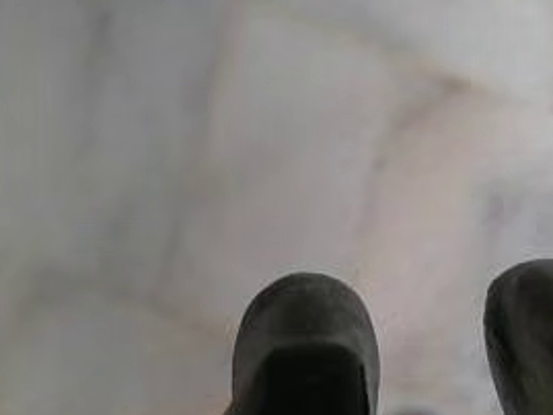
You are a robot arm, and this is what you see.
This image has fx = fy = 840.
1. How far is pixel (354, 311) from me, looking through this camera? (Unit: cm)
9 cm
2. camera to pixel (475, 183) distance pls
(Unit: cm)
64 cm
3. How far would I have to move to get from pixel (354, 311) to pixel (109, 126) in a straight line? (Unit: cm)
62 cm
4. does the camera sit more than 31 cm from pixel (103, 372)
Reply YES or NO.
YES
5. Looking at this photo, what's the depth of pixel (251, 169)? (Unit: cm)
67 cm
